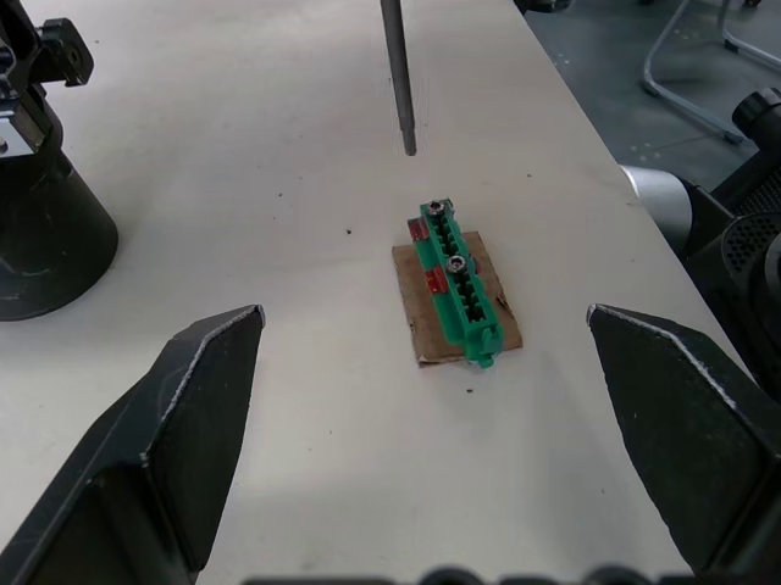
Q1. open gripper how much for the small green plastic block at column 465, row 310? (in millimetres)
A1. 13 mm

Q2. In this picture, how far from the camera is the small green plastic block at column 465, row 310?
(A) 238 mm (B) 120 mm
A2. B

